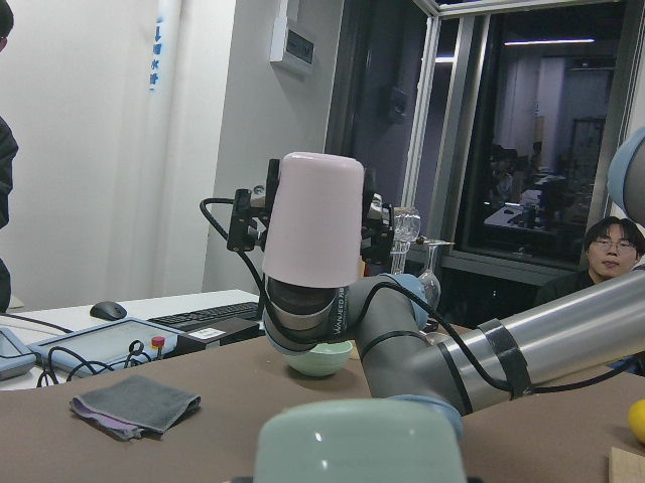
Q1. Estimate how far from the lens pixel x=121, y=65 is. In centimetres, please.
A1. 245.6 centimetres

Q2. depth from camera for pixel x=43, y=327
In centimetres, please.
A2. 117.2 centimetres

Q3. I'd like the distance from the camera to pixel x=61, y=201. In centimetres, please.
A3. 237.4 centimetres

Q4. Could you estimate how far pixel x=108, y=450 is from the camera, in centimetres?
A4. 53.7 centimetres

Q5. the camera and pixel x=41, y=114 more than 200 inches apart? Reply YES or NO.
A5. NO

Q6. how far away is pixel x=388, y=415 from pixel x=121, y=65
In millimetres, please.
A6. 2737 millimetres

